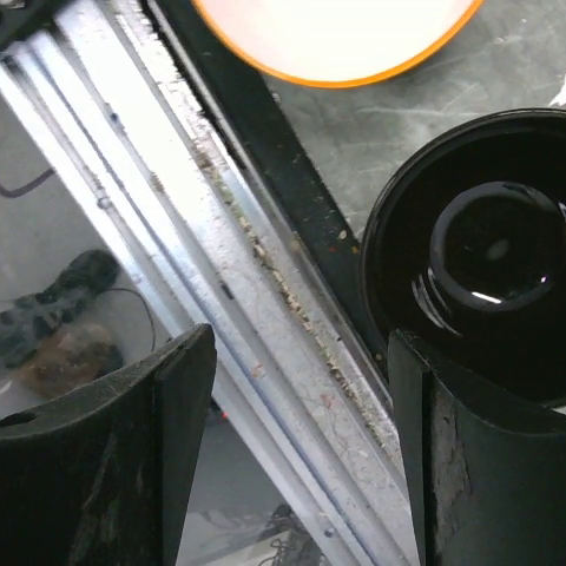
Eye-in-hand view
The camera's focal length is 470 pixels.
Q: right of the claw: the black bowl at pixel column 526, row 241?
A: yes
